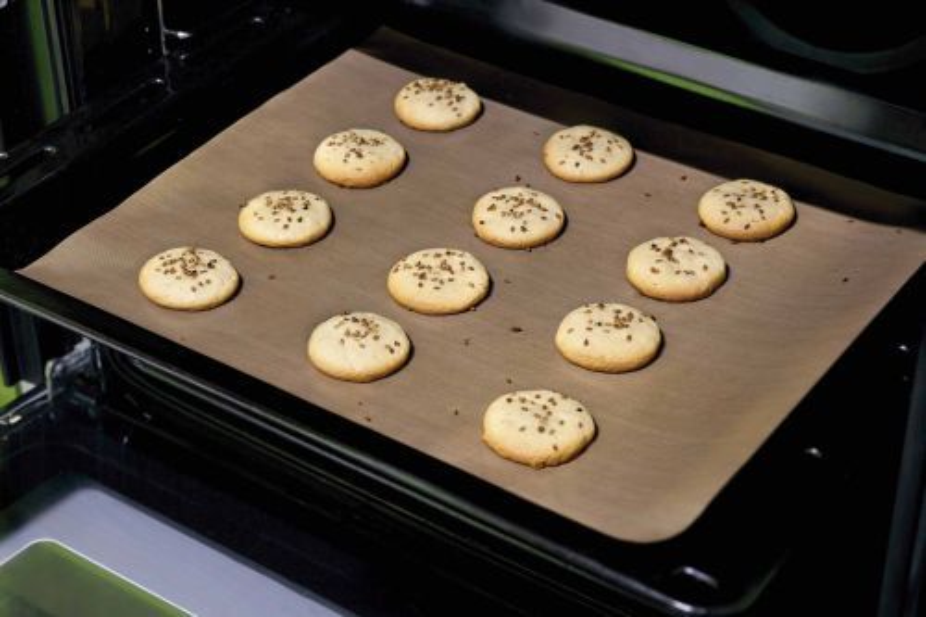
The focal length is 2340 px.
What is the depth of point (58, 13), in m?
1.397
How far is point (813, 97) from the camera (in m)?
1.316
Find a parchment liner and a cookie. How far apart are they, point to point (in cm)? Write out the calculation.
Parchment liner: pixel (534, 289), depth ≈ 136.6 cm
Cookie: pixel (538, 427), depth ≈ 122.9 cm
Difference in the image plane ≈ 7.3 cm
Depth difference = 136.6 − 122.9 = 13.7 cm
Straight-line distance = √(difference in the image plane² + depth difference²) = √(7.3² + 13.7²) = 15.5 cm
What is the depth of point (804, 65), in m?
1.318
